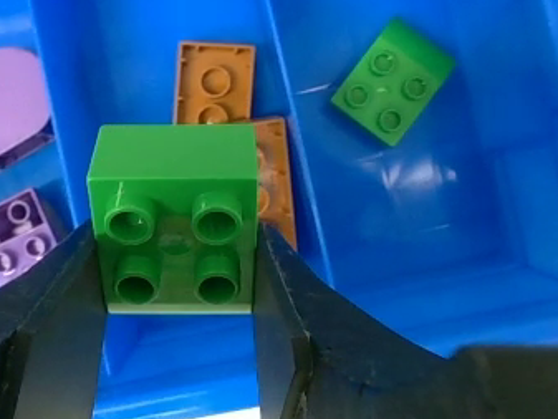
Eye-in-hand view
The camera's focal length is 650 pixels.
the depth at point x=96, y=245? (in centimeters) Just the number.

12.8

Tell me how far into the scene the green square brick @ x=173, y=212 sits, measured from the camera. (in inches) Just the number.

5.0

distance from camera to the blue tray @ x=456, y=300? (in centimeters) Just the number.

24.9

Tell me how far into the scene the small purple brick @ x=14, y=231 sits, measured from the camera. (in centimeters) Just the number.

26.6

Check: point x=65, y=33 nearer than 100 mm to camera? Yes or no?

No

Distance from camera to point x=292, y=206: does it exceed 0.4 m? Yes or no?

No

